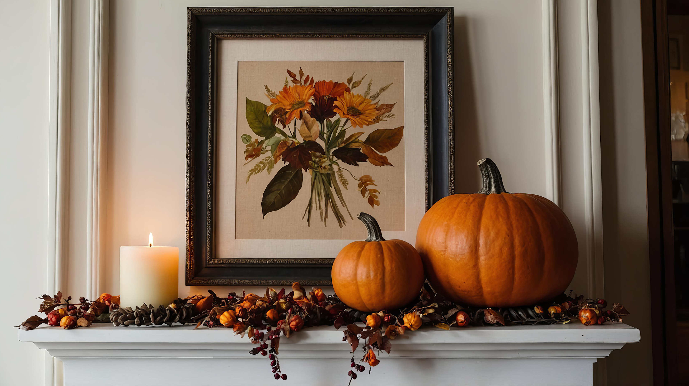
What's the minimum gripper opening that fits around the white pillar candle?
Looks like 9.8cm.
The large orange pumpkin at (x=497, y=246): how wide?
Roughly 24.8cm.
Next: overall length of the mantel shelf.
Somewhere around 95.1cm.
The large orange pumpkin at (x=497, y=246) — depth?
Approximately 69.7cm.
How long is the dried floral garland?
I'd say 93.1cm.
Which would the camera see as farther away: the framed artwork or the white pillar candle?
It's the framed artwork.
